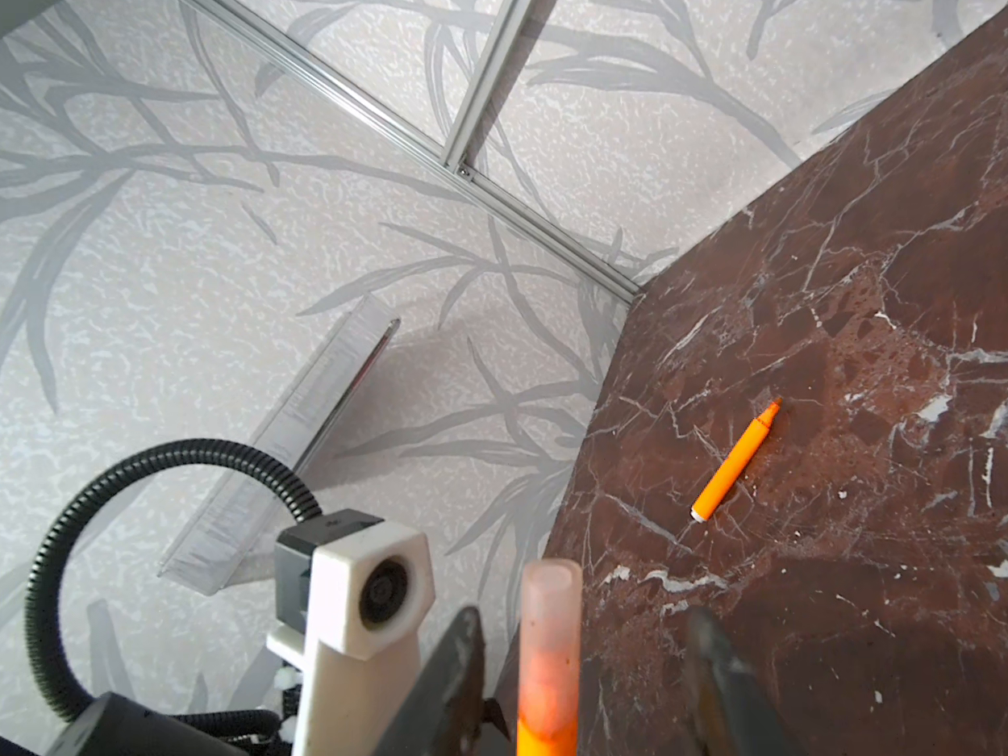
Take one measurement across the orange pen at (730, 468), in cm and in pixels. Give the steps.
Physical span: about 12.1 cm
Edge pixels: (694, 520), (779, 401)
Span in the image = sqrt((779 - 694)^2 + (520 - 401)^2) = 146 px
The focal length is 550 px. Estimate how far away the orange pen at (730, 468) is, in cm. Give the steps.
Depth = focal length * physical span / span in the image = 550 * 12.1 / 146 = 45.6 cm
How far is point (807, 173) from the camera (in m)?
0.644
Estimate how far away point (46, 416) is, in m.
0.617
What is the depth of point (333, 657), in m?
0.169
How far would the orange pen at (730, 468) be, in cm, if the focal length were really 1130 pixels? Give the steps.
Depth = focal length * physical span / span in the image = 1130 * 12.1 / 146 = 93.7 cm
